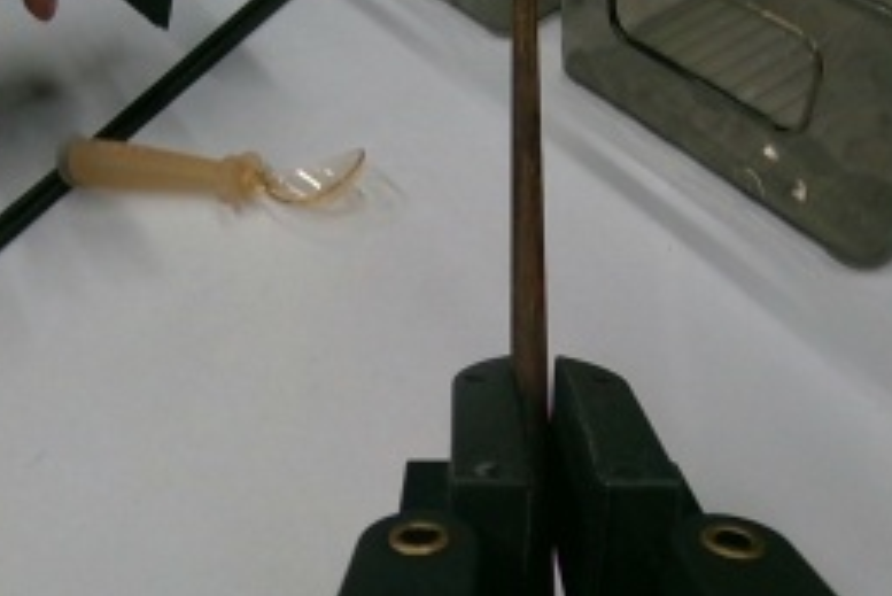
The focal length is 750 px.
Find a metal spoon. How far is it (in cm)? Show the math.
Pixel: (111, 163)
Edges: (59, 167), (352, 179)
Size in pixels = √((352 − 59)² + (179 − 167)²) = 293 px
Physical size ≈ 11.5 cm
Depth = focal length × physical size / size in pixels = 750 × 11.5 / 293 = 29.4 cm
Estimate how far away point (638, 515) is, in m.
0.07
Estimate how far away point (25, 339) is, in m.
0.26
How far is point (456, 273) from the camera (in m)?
0.25
